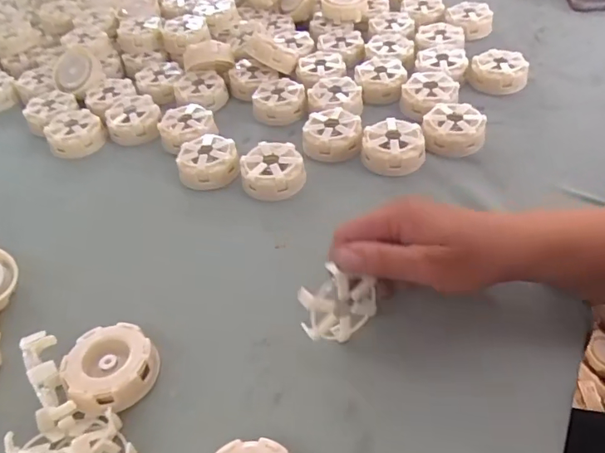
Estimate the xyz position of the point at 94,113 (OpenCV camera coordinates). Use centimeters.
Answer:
(-23.8, -13.0, 55.8)

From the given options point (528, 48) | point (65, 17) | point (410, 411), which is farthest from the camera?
point (65, 17)

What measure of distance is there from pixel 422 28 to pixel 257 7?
8.99 inches

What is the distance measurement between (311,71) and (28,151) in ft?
1.076

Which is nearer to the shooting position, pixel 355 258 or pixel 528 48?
pixel 355 258

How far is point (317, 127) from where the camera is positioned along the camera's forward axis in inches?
19.50

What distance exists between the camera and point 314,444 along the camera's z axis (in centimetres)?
30.9

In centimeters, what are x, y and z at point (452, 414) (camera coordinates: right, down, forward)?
(9.7, 12.2, 31.5)

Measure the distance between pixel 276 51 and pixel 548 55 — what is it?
1.067 feet

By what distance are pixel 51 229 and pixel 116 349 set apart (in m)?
0.175

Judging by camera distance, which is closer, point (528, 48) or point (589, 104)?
point (589, 104)

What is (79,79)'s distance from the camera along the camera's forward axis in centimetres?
57.8

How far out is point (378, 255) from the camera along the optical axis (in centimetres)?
31.7

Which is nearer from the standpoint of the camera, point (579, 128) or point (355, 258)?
point (355, 258)

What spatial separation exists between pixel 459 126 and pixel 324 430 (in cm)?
31.6

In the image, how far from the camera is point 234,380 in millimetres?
344

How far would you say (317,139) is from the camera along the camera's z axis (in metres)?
0.483

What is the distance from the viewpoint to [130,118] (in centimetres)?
52.6

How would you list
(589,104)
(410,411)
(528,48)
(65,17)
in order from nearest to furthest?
(410,411)
(589,104)
(528,48)
(65,17)

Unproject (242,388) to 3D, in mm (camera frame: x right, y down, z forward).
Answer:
(-42, 113, 338)

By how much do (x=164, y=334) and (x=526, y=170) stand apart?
36.2 cm

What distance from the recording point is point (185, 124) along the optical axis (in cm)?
51.5

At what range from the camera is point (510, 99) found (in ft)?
1.753
